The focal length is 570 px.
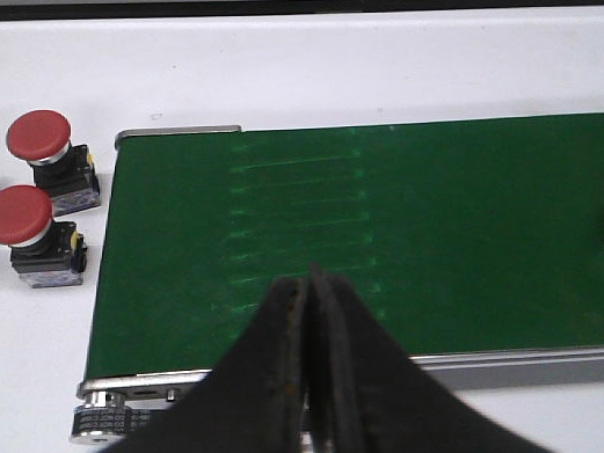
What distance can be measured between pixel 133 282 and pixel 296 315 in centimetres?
22.7

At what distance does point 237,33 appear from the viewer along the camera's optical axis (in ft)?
1.62

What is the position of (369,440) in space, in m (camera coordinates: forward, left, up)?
(0.066, -0.008, -0.024)

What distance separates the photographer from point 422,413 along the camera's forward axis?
71 millimetres

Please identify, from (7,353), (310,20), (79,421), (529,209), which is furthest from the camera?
(310,20)

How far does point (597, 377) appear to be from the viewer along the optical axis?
338 mm

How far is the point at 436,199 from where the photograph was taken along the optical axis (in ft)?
1.09

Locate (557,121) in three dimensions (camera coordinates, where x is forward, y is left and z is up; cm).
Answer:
(36.0, -16.2, 6.7)

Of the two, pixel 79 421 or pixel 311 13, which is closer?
pixel 79 421

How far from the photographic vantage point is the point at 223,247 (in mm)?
318

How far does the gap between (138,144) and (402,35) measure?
266 millimetres

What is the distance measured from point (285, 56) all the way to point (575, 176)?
0.840ft

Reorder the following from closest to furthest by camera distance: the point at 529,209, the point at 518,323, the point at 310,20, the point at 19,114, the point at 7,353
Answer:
the point at 518,323 → the point at 529,209 → the point at 7,353 → the point at 19,114 → the point at 310,20

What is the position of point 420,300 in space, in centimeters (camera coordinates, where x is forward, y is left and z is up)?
(30.2, -6.2, -3.9)

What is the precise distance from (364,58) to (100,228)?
256 millimetres

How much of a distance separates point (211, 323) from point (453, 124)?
0.19 meters

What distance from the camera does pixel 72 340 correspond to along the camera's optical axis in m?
0.36

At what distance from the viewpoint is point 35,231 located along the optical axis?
318 mm

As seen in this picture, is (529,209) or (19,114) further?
(19,114)

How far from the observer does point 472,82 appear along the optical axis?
46.7 centimetres

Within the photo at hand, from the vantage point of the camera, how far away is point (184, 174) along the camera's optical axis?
342 mm

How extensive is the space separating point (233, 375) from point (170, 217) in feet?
0.84

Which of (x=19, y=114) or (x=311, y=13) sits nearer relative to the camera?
(x=19, y=114)
